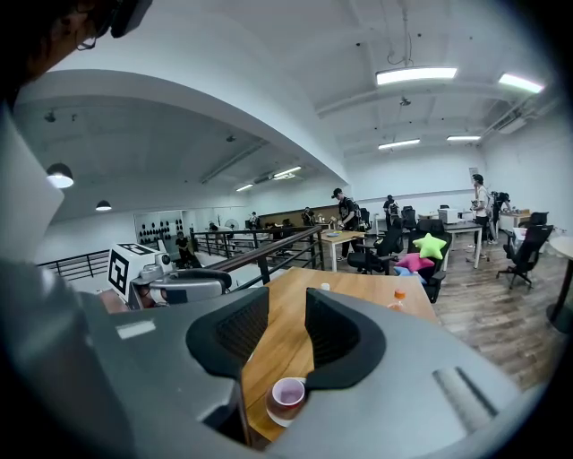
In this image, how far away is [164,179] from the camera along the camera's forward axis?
4.068m

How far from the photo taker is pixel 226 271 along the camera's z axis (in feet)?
2.689

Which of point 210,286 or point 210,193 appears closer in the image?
point 210,286

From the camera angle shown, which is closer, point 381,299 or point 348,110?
point 381,299

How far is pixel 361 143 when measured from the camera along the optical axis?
3866mm

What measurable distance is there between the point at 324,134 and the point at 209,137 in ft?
9.443

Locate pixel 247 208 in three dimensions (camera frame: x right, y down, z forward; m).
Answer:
(-1.753, -0.722, 6.057)

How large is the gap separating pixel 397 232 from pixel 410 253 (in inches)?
20.14

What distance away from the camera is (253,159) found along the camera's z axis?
4.495 meters

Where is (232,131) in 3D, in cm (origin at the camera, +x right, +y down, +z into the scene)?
(-129.6, -224.8, 279.1)

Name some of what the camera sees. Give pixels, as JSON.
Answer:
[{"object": "cup", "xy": [287, 394]}]

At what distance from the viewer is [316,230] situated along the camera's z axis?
2018 mm

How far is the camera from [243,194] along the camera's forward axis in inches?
241.41

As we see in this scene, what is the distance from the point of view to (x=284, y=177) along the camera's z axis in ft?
18.541

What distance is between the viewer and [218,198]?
5763mm

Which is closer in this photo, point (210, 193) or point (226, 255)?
point (226, 255)

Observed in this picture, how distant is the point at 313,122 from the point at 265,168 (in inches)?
132.31

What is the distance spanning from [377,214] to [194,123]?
6.365 metres
